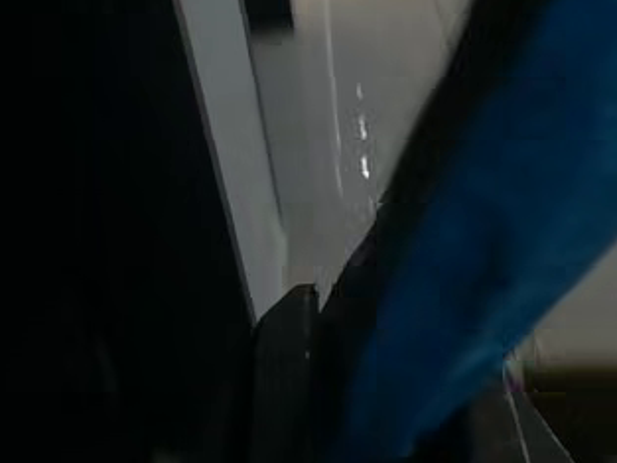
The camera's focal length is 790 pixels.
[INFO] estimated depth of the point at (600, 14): 2.4 inches
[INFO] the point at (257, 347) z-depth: 3.1 inches
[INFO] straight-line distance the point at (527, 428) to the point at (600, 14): 1.5 inches
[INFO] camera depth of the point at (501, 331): 2.6 inches
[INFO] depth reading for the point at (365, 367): 2.7 inches
